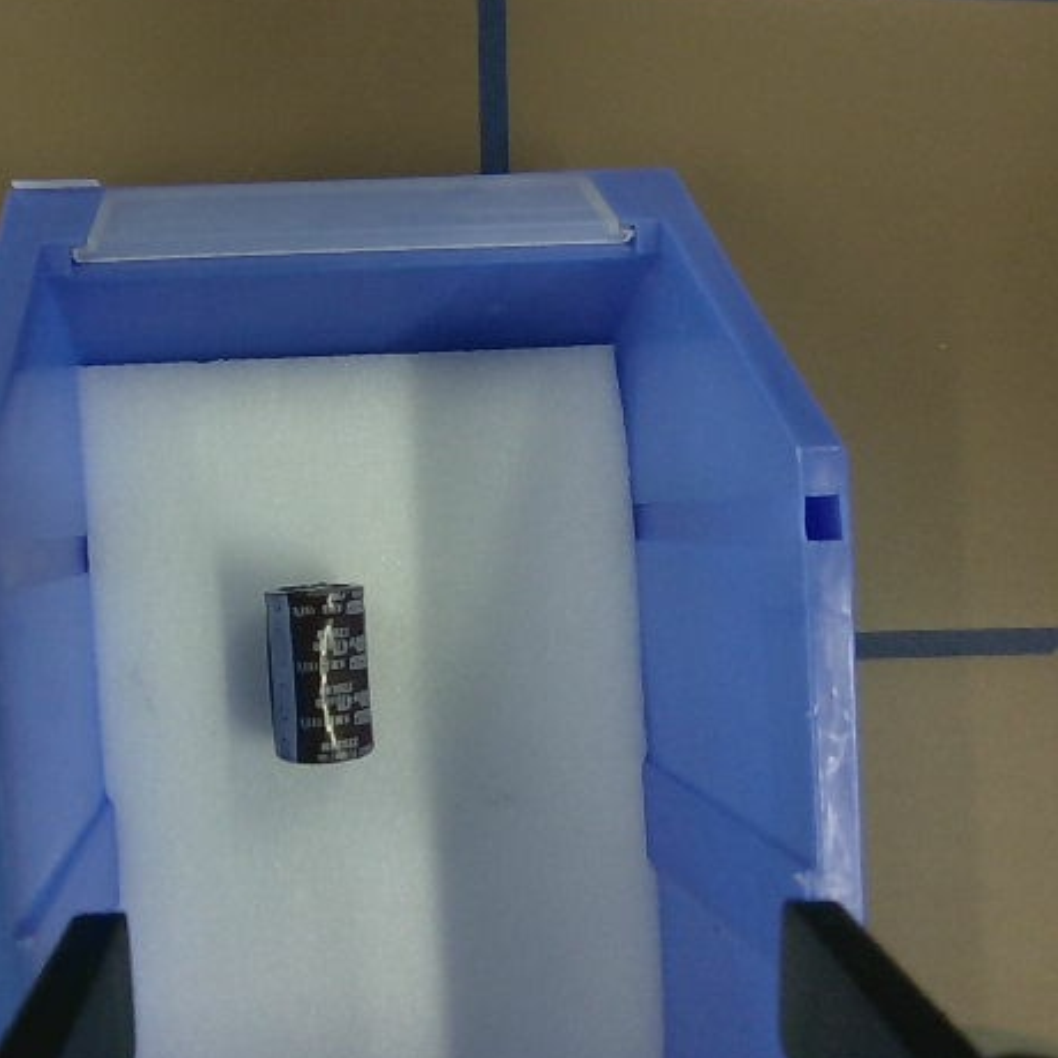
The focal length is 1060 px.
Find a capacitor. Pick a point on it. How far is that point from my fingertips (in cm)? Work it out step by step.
Where the fingertips would meet: pixel (449, 928), depth ≈ 16.0 cm
Capacitor: pixel (313, 622), depth ≈ 31.5 cm
Forward = object depth − fingertip depth = 31.5 − 16.0 = 15.5 cm
Right of the fingertips ≈ -3.0 cm
Down from the fingertips ≈ -3.2 cm
Straight-line distance = √(forward² + right² + down²) = √(15.5² + (-3.0)² + (-3.2)²) = 16.1 cm
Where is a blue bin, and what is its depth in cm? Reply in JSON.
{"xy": [601, 258], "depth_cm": 31.2}
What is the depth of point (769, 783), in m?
0.277
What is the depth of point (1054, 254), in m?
0.381
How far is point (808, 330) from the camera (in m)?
0.374
